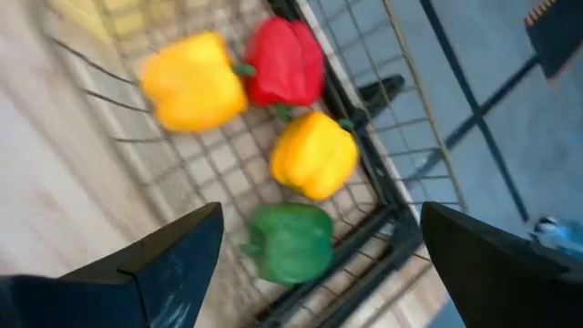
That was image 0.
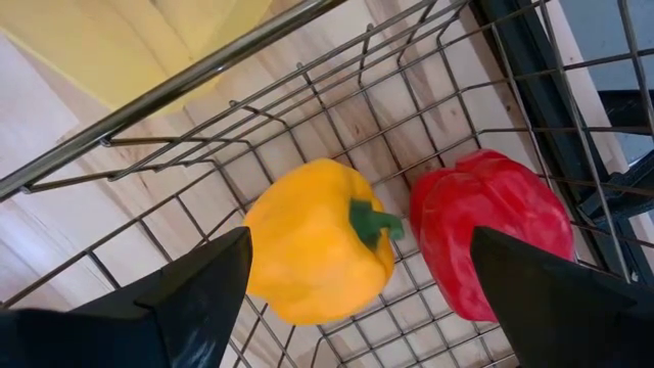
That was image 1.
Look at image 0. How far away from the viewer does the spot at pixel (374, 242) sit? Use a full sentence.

The depth of the spot at pixel (374, 242) is 36.4 cm.

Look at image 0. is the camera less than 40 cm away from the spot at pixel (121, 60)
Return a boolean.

True

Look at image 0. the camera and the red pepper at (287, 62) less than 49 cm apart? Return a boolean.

True

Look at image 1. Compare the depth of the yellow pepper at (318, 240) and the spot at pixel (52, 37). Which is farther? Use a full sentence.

Ranking the yellow pepper at (318, 240) and the spot at pixel (52, 37) by depth, the farther comes out as the spot at pixel (52, 37).

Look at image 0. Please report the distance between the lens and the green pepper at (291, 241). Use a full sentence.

From where the picture was taken, the green pepper at (291, 241) is about 25.6 cm away.

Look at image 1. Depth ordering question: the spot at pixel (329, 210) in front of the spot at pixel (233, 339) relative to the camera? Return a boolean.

True

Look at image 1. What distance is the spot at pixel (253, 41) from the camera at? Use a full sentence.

Relative to the camera, the spot at pixel (253, 41) sits at a depth of 7.5 cm.

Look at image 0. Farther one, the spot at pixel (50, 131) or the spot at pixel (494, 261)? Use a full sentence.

Comparing how far the spot at pixel (50, 131) and the spot at pixel (494, 261) are from the camera, the farther is the spot at pixel (50, 131).

